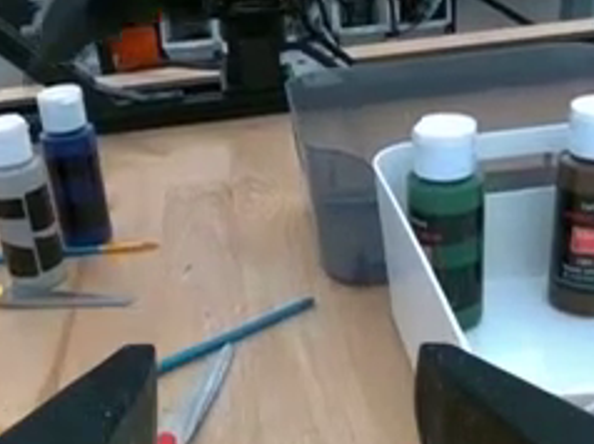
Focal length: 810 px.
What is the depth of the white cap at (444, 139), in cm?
36.3
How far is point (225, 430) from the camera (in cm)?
34.4
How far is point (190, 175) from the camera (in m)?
0.599
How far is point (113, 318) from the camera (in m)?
0.434
